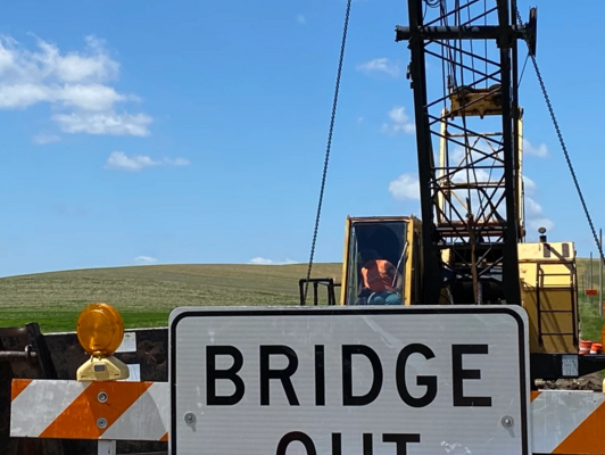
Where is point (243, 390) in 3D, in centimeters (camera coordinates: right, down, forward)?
(-20, 57, 383)

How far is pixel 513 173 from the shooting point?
17450mm

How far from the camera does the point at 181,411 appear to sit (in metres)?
3.87

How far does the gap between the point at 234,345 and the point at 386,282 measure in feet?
42.6

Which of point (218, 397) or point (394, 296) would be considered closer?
point (218, 397)

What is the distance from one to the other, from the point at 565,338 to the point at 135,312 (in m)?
55.4

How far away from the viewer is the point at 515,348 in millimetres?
3760

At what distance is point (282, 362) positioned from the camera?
151 inches

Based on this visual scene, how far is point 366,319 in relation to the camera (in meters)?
3.78

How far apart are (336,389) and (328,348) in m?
0.14

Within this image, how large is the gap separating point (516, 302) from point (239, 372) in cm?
1308

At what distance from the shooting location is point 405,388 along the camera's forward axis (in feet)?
12.4

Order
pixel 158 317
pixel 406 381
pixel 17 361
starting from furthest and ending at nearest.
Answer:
pixel 158 317, pixel 17 361, pixel 406 381

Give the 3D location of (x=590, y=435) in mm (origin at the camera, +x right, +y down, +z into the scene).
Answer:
(954, 691, 3799)

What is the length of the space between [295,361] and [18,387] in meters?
1.04

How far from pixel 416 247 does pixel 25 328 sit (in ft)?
33.7

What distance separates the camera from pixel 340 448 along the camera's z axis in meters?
3.76

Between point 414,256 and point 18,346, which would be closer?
point 18,346

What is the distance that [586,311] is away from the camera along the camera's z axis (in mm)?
66768

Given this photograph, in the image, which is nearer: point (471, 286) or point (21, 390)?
point (21, 390)

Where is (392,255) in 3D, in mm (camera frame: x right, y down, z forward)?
(1349, 419, 16877)

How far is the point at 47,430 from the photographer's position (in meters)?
3.98

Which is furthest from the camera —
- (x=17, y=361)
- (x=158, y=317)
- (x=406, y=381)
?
(x=158, y=317)
